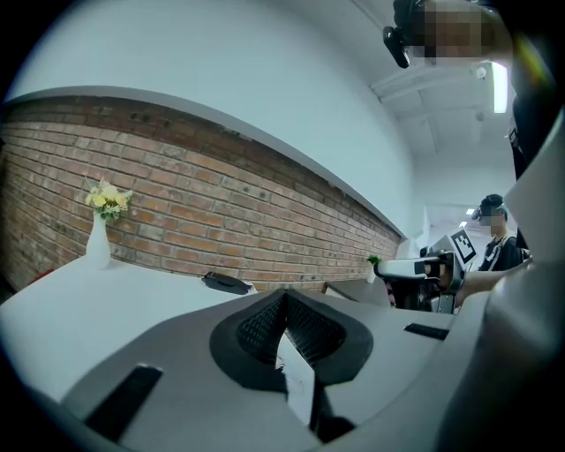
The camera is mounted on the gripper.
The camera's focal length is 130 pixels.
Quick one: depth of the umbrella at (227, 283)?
Roughly 491 mm.
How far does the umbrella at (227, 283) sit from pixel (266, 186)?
Roughly 475 mm.
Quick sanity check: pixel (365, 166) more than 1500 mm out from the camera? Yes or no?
No.
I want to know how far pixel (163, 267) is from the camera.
Roughly 447 mm.
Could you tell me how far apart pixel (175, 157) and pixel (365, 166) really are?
Roughly 1130 mm.
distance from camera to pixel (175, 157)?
Roughly 427 mm.
